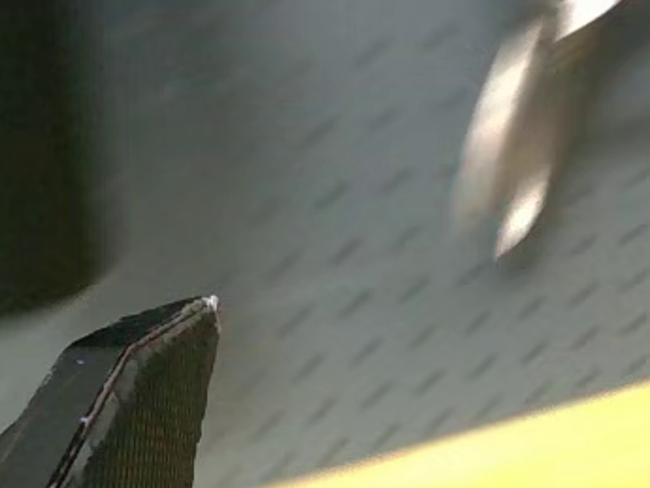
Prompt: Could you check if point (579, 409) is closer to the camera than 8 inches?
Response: No

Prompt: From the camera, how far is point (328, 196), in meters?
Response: 0.283 meters

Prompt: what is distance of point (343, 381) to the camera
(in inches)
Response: 13.0 inches

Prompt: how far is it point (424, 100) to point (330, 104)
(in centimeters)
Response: 3.4 centimeters

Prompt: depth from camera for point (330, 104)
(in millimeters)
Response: 265 millimeters

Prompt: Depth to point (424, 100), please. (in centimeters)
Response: 26.5 centimeters

